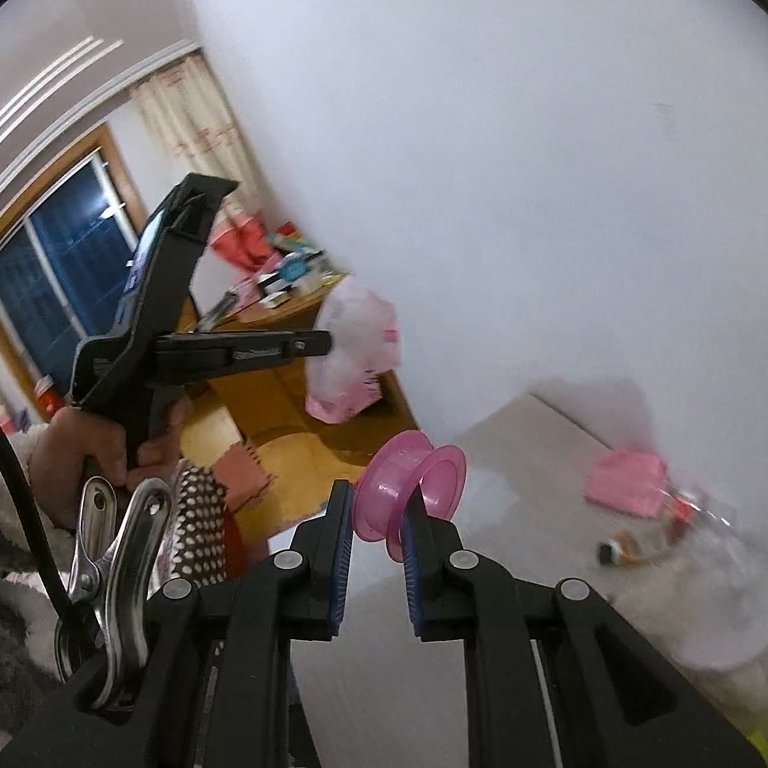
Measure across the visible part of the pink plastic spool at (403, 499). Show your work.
Physical size ≈ 3.9 cm
Edges: (377, 541), (438, 446)
Size in pixels = √((438 − 377)² + (541 − 446)²) = 113 px
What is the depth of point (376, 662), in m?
0.281
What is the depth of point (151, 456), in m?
0.146
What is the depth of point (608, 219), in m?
0.226
